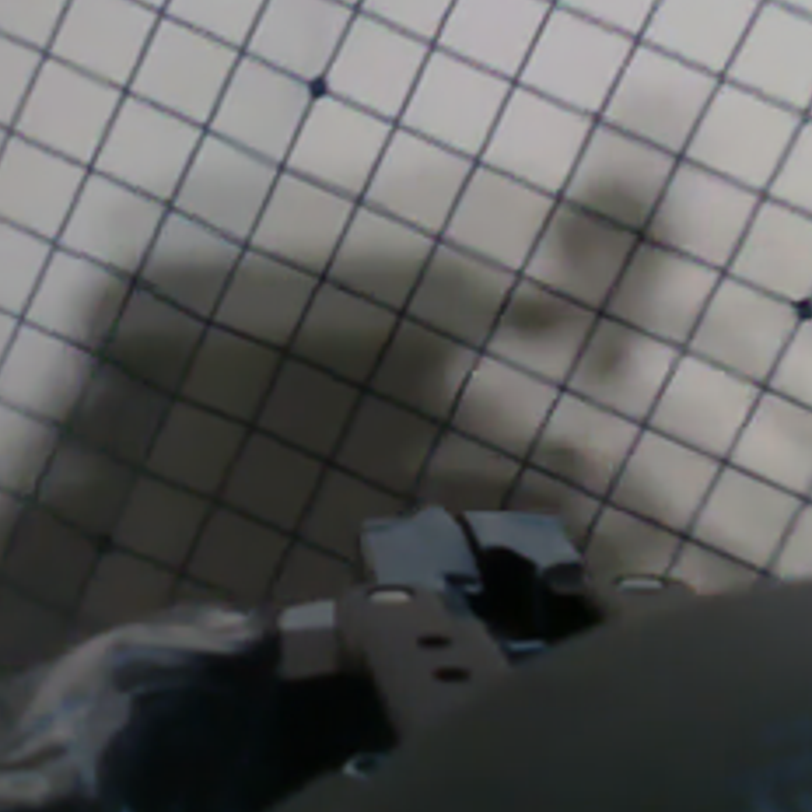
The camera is 0.42 meters above the work surface.
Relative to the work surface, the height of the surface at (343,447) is 0.00 meters.
